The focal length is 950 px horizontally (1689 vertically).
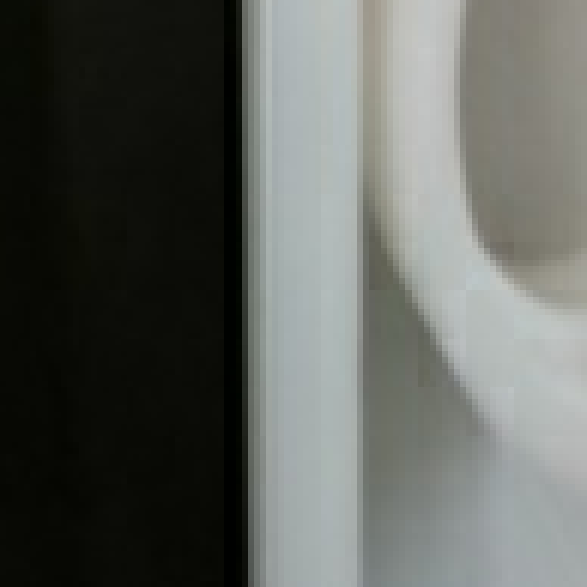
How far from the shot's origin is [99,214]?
3.90 inches

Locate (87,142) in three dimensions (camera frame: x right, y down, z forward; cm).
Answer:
(-2.1, -0.9, 9.8)

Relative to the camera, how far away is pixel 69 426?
10.1cm

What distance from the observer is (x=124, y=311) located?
10.0 centimetres

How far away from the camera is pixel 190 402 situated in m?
0.10

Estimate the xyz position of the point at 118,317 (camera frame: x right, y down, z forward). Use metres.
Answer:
(-0.019, 0.001, 0.100)

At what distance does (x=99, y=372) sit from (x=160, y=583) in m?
0.01

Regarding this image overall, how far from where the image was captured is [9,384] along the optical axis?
0.329ft

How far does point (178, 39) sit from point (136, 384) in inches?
0.83

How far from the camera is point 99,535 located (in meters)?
0.10

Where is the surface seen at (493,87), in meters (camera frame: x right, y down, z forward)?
(0.025, -0.014, 0.121)

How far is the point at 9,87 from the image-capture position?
0.10 metres

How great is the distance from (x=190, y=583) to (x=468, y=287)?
35mm

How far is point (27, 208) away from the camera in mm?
98

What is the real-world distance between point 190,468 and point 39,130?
0.085ft

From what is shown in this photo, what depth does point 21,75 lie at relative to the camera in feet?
0.32
